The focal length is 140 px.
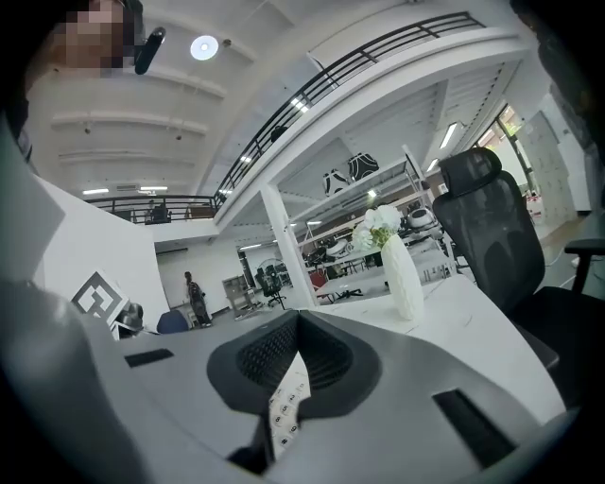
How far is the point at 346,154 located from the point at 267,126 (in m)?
1.69

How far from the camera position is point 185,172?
5178 mm

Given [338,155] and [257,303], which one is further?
[257,303]

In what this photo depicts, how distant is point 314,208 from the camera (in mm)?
2012

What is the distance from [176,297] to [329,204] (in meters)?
4.92

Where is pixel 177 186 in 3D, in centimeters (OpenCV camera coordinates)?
(-609.5, -260.9, 538.1)

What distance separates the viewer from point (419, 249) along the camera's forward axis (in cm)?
170.2

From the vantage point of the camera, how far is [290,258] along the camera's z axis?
2.25m

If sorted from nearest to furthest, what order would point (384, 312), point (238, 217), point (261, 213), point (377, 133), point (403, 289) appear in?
point (403, 289), point (384, 312), point (377, 133), point (238, 217), point (261, 213)

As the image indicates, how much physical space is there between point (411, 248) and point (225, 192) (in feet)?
15.81

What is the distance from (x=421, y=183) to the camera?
115.9cm

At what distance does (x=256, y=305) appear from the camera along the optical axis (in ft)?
14.34

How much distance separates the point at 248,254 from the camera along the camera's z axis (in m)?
6.09

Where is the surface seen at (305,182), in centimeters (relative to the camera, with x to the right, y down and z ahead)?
(8.8, -138.3, 329.5)

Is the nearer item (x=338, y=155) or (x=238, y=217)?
(x=338, y=155)

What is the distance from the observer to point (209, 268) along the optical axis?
4317 millimetres

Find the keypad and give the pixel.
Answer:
(285, 406)

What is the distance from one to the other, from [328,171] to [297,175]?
0.76 meters
